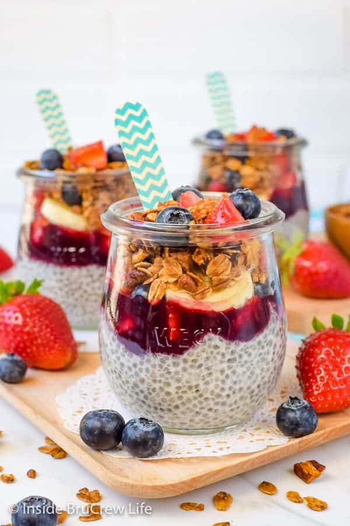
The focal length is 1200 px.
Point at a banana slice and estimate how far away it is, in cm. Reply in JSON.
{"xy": [217, 297], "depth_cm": 44.5}
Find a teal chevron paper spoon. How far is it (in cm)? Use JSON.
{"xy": [142, 154], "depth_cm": 47.6}
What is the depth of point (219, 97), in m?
0.671
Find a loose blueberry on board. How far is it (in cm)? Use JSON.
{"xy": [101, 429], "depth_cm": 44.5}
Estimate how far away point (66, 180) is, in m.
0.569
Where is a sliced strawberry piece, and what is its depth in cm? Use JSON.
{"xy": [90, 156], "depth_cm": 58.3}
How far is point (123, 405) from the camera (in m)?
0.477
